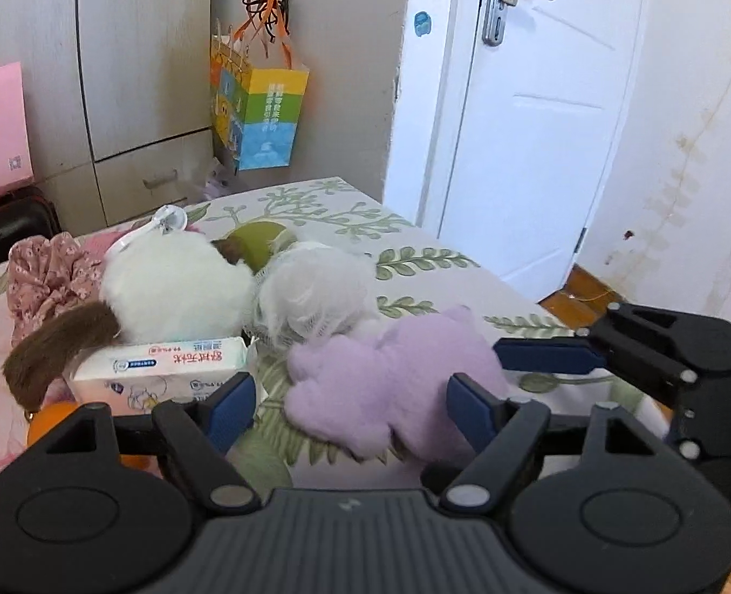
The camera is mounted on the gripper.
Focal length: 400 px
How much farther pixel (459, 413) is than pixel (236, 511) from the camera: 7.2 cm.
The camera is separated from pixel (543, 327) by 25.9 cm.
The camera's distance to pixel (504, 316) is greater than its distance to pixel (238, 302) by 8.0 cm.
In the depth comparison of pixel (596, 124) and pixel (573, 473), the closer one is pixel (573, 473).
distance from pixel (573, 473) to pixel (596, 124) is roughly 116.7 cm
